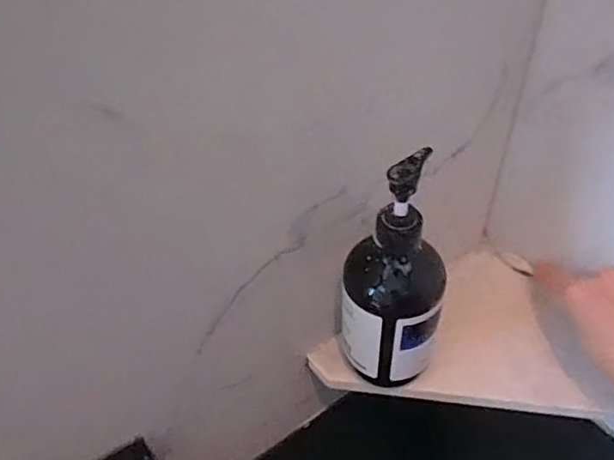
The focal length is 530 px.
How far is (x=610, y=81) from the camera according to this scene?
0.40m

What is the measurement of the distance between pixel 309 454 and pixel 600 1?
1.32 meters

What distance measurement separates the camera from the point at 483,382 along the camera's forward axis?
0.46 meters

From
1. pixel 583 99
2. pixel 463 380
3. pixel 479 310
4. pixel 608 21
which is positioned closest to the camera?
pixel 608 21

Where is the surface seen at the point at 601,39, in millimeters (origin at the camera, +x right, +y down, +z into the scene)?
(204, -133, 384)

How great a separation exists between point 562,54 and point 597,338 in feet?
0.69

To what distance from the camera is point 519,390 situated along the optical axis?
1.474ft

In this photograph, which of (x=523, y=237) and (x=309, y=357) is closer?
(x=309, y=357)

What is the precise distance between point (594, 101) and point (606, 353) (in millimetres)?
184

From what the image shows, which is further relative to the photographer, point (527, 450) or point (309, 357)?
point (527, 450)

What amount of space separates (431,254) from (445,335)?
13.3 centimetres

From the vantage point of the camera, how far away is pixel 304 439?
4.729ft

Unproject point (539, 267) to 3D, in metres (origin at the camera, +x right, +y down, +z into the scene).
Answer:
(0.220, 0.035, 0.521)

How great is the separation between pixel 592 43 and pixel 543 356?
0.26 meters

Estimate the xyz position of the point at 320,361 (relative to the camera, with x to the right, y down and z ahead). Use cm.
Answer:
(1.2, 11.6, 47.2)

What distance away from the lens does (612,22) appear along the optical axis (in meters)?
0.37

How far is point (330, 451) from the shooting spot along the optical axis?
1.44 m

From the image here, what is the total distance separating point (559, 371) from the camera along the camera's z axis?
462mm

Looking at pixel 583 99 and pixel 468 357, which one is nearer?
pixel 583 99

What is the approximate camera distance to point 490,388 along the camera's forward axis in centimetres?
45.2

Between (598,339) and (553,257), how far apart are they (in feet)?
0.42

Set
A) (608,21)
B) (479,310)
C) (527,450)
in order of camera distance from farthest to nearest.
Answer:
(527,450), (479,310), (608,21)

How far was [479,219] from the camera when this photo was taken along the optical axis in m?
0.58
